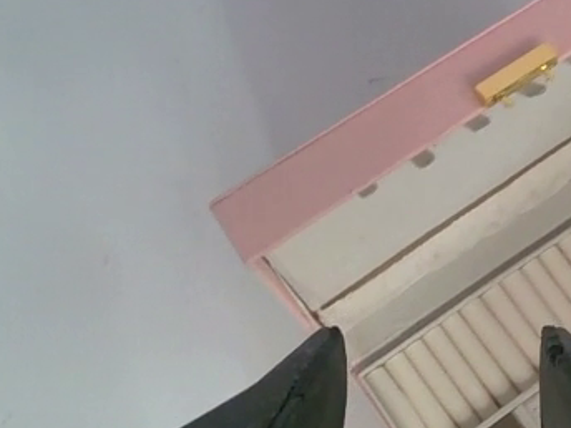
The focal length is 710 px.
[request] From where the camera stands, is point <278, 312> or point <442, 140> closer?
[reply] point <442, 140>
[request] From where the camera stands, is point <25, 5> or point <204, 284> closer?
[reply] point <204, 284>
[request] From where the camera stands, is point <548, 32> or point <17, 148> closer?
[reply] point <548, 32>
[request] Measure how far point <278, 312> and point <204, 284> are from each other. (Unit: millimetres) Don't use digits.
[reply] fifty-three millimetres
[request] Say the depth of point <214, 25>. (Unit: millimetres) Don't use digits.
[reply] five hundred fifty-three millimetres
